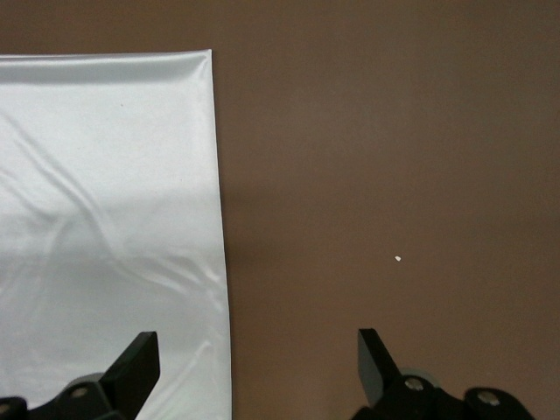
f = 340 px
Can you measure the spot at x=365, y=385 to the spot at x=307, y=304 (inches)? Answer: Approximately 18.7in.
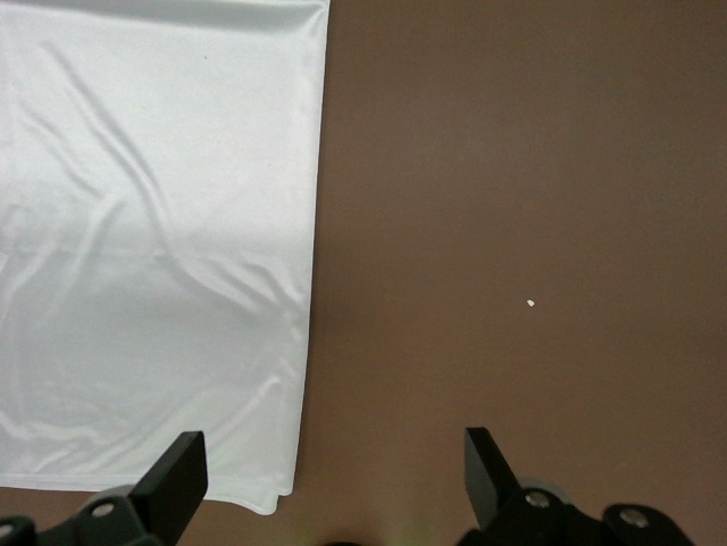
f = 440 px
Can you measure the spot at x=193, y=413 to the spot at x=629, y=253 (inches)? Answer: Approximately 25.5in.
